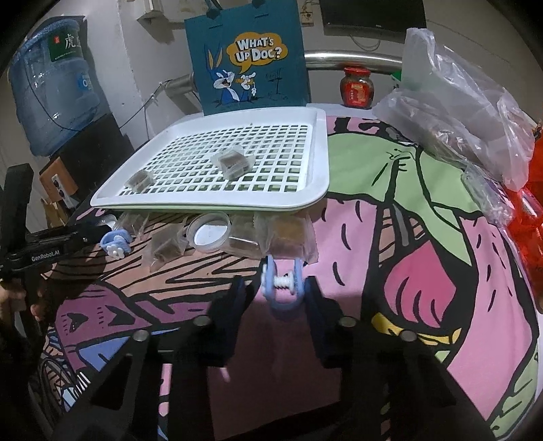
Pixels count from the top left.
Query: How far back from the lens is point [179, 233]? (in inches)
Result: Approximately 6.7 inches
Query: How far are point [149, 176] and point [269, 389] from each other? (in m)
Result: Approximately 0.273 meters
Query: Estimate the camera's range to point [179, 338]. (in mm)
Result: Approximately 68 millimeters
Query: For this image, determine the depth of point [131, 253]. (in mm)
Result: Approximately 184 millimeters
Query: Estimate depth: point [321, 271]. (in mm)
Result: Approximately 145 millimeters
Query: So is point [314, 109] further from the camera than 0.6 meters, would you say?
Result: Nope
